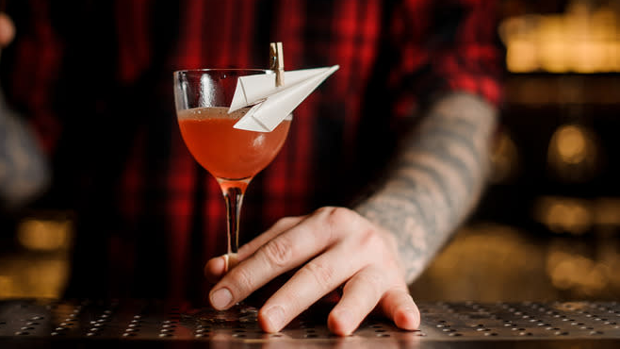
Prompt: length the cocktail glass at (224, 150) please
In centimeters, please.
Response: 15.2 cm

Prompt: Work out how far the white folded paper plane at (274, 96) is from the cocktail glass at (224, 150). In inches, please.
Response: 2.4 in

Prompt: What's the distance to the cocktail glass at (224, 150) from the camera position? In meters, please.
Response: 0.666 m

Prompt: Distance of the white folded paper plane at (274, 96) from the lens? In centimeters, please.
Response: 62.3 cm

